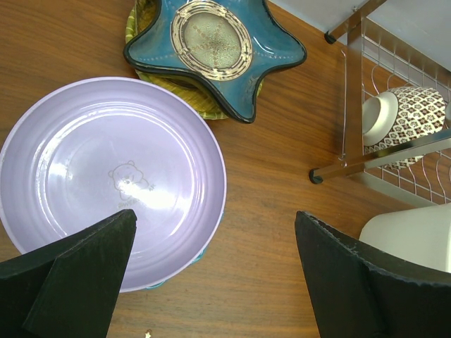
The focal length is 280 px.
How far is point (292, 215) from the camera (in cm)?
37.4
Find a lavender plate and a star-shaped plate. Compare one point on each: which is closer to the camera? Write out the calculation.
Lavender plate: at (106, 146), depth: about 26.8 cm
Star-shaped plate: at (223, 45), depth: about 33.4 cm
Comparison: 26.8 < 33.4
Closer: lavender plate
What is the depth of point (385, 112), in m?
0.34
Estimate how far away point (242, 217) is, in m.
0.34
